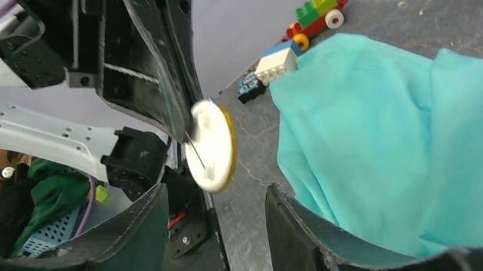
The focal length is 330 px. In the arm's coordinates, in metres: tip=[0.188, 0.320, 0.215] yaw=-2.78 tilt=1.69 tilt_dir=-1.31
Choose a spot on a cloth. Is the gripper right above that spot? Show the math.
Cloth: at (412, 146)
Spot straight below the gripper: (216, 189)
Gap right in the image ~ 0.084 m
Gap up in the image ~ 0.134 m
Image right, in the arm's axes = (cos(yaw), sin(yaw)) = (cos(-2.78), sin(-2.78)) = (-0.935, -0.354)
Image up, in the arm's axes = (-sin(yaw), cos(yaw)) = (0.354, -0.935)
Move = gap right * image right + gap up * image up = 0.084 * (-0.935, -0.354) + 0.134 * (0.354, -0.935) = (-0.031, -0.155) m
New position = tip + move = (0.188, 0.320) + (-0.031, -0.155) = (0.157, 0.165) m
Distance to move = sqrt((-0.031)**2 + (-0.155)**2) = 0.158 m
Lined up (within 0.02 m)? 0.158 >= 0.02, so no
